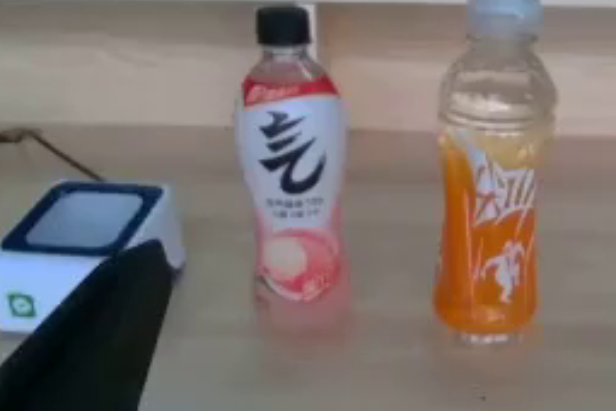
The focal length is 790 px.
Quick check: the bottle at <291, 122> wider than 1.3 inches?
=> yes
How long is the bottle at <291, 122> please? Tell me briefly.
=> Maybe 6.8 inches.
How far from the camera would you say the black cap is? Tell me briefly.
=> Close to 16.8 inches.
